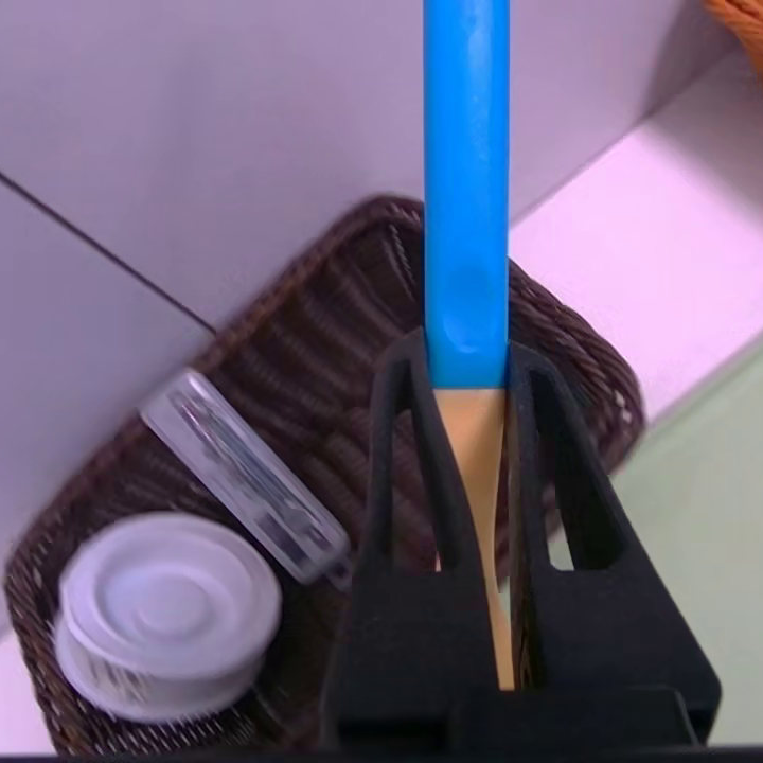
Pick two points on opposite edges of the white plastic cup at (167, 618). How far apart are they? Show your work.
Real size ≈ 10.6 cm
Edge pixels: (59, 600), (274, 636)
Size in pixels = sqrt((274 - 59)^2 + (636 - 600)^2) = 218 px
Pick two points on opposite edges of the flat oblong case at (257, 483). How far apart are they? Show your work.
Real size ≈ 3.7 cm
Edge pixels: (229, 510), (281, 461)
Size in pixels = sqrt((281 - 229)^2 + (510 - 461)^2) = 71 px
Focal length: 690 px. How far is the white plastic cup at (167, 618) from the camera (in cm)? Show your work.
Depth = focal length * real size / size in pixels = 690 * 10.6 / 218 = 33.6 cm
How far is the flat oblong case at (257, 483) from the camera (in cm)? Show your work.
Depth = focal length * real size / size in pixels = 690 * 3.7 / 71 = 36.0 cm
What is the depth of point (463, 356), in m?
0.12
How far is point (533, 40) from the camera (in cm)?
35.3
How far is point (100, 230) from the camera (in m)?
0.29
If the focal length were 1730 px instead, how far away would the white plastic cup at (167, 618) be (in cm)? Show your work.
Depth = focal length * real size / size in pixels = 1730 * 10.6 / 218 = 84.1 cm
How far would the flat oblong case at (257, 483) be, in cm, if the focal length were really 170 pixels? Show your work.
Depth = focal length * real size / size in pixels = 170 * 3.7 / 71 = 8.9 cm
